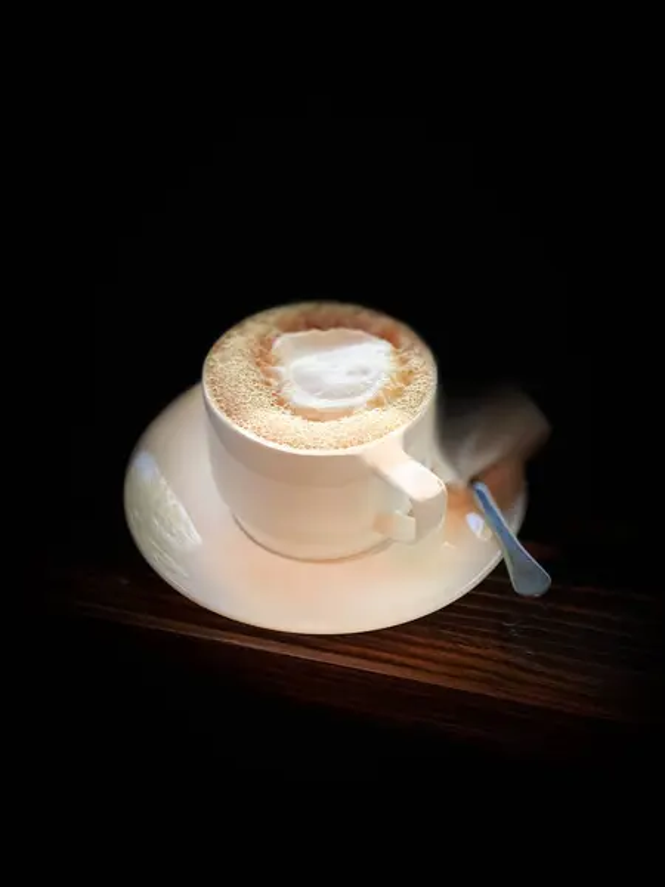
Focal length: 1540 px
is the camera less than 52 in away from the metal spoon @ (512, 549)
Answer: yes
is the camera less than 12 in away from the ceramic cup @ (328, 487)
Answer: no
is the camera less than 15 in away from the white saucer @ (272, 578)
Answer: no
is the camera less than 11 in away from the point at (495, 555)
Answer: no
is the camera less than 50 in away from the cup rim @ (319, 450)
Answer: yes
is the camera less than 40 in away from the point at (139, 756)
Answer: yes
